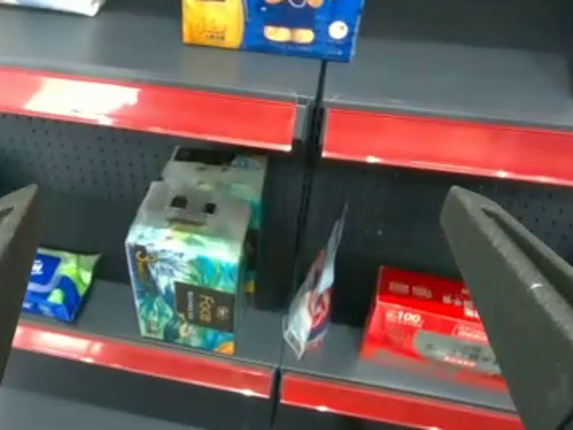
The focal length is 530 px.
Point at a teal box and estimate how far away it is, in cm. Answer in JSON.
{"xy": [187, 232], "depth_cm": 61.4}
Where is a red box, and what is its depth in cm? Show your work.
Location: (424, 321)
Edge pixels: (430, 359), (443, 279)
Apparent size = √((443 − 430)² + (359 − 279)²) = 81 px
Actual size ≈ 10.2 cm
Distance from the camera = focal length × actual size / apparent size = 530 × 10.2 / 81 = 66.7 cm
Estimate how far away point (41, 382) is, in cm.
106.3
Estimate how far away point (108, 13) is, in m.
0.565
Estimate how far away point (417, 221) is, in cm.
81.7
